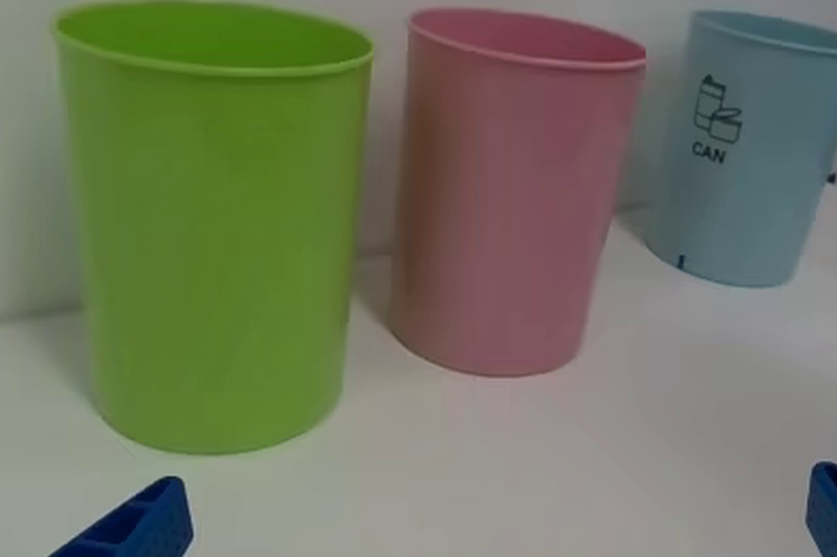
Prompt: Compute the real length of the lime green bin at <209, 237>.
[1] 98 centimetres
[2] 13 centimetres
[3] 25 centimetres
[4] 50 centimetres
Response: 3

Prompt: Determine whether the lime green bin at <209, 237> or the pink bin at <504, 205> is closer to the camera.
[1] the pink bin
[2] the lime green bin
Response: 2

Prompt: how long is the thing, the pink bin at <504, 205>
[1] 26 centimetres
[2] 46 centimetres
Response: 1

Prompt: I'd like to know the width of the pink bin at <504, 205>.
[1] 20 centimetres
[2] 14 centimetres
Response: 2

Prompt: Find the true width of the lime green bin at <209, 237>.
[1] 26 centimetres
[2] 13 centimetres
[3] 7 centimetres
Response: 2

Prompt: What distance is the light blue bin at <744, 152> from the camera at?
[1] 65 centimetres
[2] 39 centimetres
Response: 1

